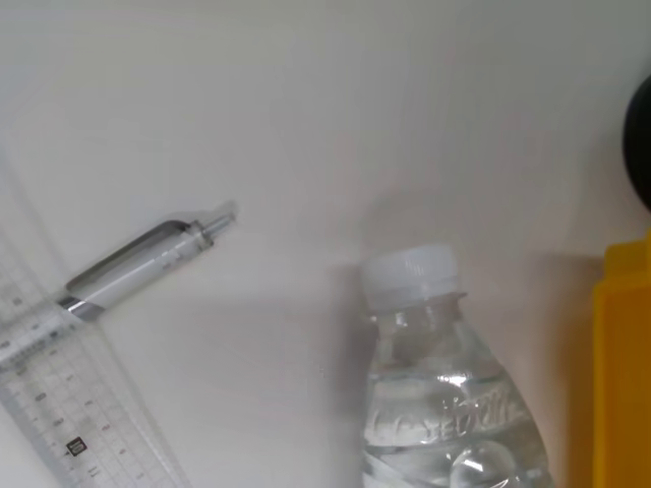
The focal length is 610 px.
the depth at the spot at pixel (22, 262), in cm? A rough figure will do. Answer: 21
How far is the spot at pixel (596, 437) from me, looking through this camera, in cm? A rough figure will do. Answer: 23
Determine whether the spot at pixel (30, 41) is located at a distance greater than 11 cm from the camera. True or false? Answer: true
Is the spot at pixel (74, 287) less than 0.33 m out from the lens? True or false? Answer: true
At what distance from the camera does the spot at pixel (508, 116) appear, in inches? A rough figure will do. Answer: 10
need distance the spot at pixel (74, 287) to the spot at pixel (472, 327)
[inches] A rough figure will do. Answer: 6
